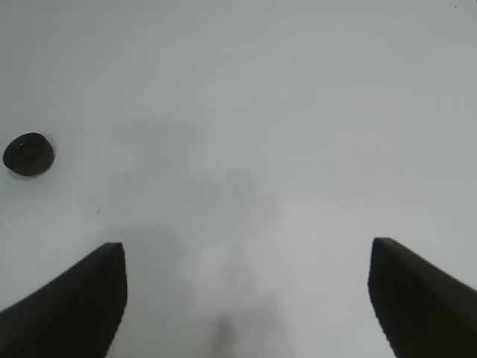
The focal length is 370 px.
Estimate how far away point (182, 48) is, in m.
0.482
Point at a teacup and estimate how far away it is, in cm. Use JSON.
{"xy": [29, 154], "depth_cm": 38.8}
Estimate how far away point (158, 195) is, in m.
0.379
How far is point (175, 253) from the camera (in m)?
0.348
